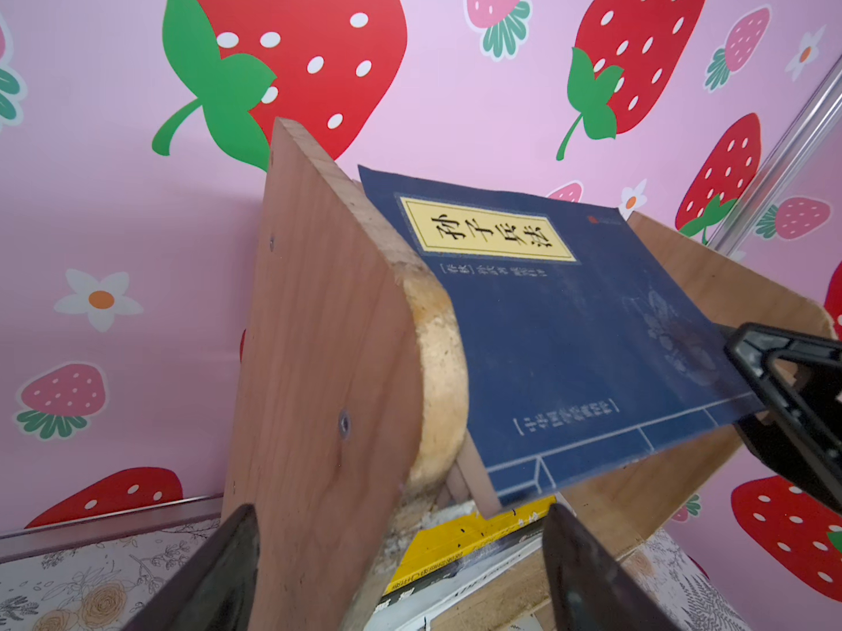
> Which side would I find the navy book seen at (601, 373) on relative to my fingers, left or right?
right
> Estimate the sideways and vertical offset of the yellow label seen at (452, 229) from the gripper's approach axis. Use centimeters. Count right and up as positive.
(+2.3, +3.9)
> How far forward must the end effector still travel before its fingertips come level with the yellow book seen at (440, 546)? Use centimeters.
10.7
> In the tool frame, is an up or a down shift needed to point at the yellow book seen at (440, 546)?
down
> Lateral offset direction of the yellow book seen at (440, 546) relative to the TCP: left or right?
right
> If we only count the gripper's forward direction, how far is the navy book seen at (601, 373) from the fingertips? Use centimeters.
5.9
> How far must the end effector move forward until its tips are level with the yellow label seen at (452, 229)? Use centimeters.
10.4
